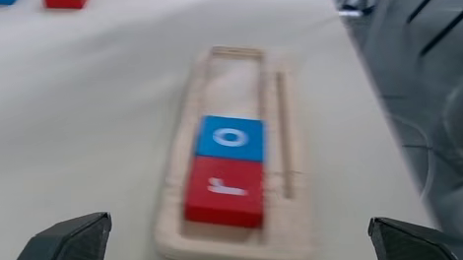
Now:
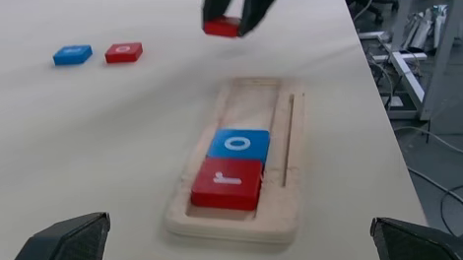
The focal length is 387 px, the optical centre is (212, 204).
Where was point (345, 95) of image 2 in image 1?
[333, 77]
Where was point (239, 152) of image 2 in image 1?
[234, 149]
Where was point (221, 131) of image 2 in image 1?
[204, 118]
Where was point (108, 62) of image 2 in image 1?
[48, 7]
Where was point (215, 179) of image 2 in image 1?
[211, 188]
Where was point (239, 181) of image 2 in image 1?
[242, 192]
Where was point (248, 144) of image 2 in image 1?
[243, 139]
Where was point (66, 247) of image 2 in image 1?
on the gripper
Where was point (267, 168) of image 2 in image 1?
[267, 172]
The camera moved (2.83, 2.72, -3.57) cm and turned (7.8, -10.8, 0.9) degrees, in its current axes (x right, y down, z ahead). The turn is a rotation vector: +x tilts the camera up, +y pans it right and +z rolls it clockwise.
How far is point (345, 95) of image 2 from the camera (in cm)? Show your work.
In image 1: (333, 77)
Lens distortion: small
Corrected for the turn = (333, 77) rotated by (-7.8, 10.8, -0.9) degrees = (411, 123)
Disparity in x = 411 - 345 = 66 px
Pixels from centre = 411 - 212 = 199 px
Depth = (focal length · move right - pixels from centre · move ahead) / disparity = (387 · 2.83 - 199 · (-3.57)) / 66 = (1095.21 - (-710.43)) / 66 = 1805.64 / 66 = 27.4 cm
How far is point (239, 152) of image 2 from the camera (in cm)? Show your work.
In image 1: (234, 149)
Lens distortion: small
Corrected for the turn = (234, 149) rotated by (-7.8, 10.8, -0.9) degrees = (308, 200)
Disparity in x = 308 - 239 = 69 px
Pixels from centre = 308 - 212 = 96 px
Depth = (focal length · move right - pixels from centre · move ahead) / disparity = (387 · 2.83 - 96 · (-3.57)) / 69 = (1095.21 - (-342.72)) / 69 = 1437.93 / 69 = 20.8 cm
